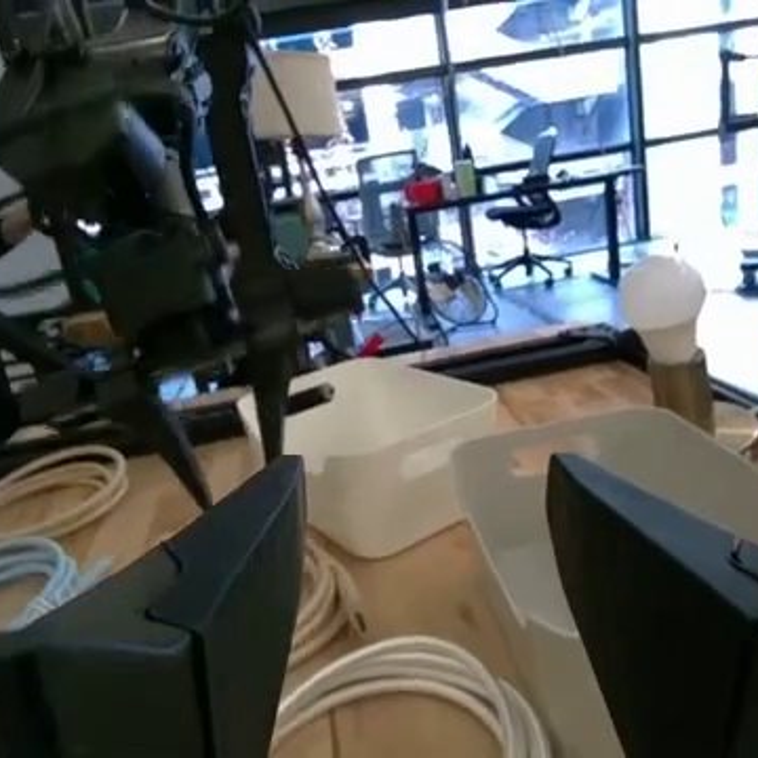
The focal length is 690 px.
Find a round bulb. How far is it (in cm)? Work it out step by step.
Position in the image: (664, 293)
Edges: (664, 255), (664, 363)
Size in the image = 363 - 255 = 108 px
Actual size ≈ 7.6 cm
Depth = focal length * actual size / size in the image = 690 * 7.6 / 108 = 48.6 cm
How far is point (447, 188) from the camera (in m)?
4.024
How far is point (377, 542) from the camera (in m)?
0.449
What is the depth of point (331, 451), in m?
0.615
